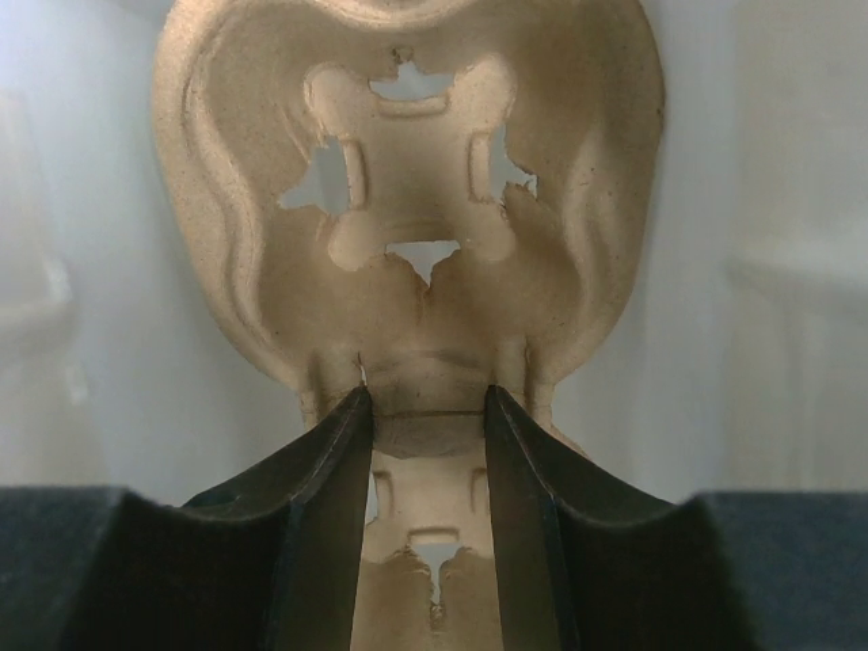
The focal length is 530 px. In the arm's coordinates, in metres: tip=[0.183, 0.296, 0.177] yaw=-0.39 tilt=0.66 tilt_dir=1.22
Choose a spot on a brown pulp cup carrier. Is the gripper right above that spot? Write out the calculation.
Brown pulp cup carrier: at (407, 176)
Where the gripper would land: (429, 398)
Gap right in the image ≈ -0.005 m
Gap up in the image ≈ 0.060 m
Image right, in the arm's axes = (cos(yaw), sin(yaw)) = (cos(-0.39), sin(-0.39)) = (0.925, -0.380)
Image up, in the arm's axes = (-sin(yaw), cos(yaw)) = (0.380, 0.925)
Move = gap right * image right + gap up * image up = -0.005 * (0.925, -0.380) + 0.060 * (0.380, 0.925) = (0.018, 0.057) m
Target = tip + move = (0.183, 0.296) + (0.018, 0.057) = (0.201, 0.353) m
Length of the move = sqrt(0.018^2 + 0.057^2) = 0.060 m
Lined up (within 0.02 m)? 0.060 >= 0.02, so no
